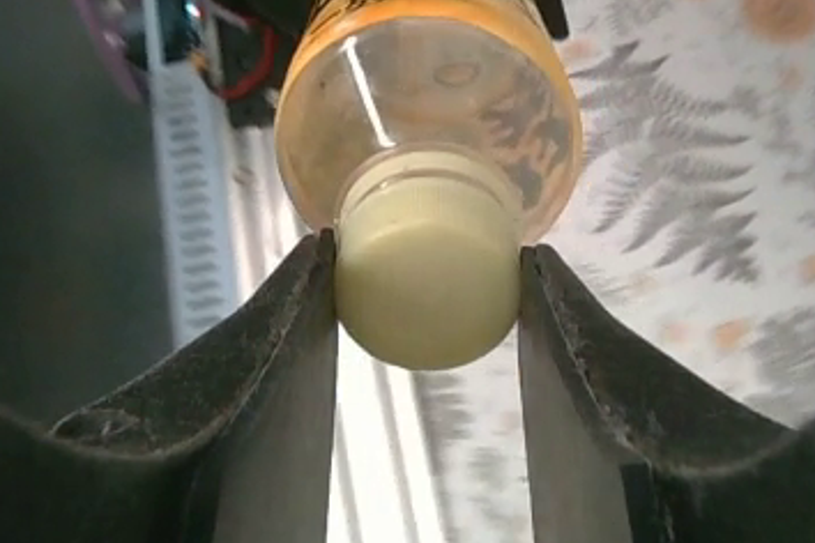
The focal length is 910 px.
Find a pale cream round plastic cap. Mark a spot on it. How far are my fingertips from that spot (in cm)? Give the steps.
Where the fingertips would meet: at (433, 258), depth ≈ 14.9 cm
Pale cream round plastic cap: at (427, 219), depth ≈ 13.8 cm
Ahead = object depth - fingertip depth = 13.8 - 14.9 = -1.1 cm
Right of the fingertips ≈ -0.1 cm
Down from the fingertips ≈ -0.7 cm
Distance = sqrt(ahead^2 + right^2 + down^2) = sqrt((-1.1)^2 + (-0.1)^2 + (-0.7)^2) = 1.3 cm
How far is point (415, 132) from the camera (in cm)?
16.7
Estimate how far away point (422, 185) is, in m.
0.14
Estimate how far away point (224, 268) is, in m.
0.54
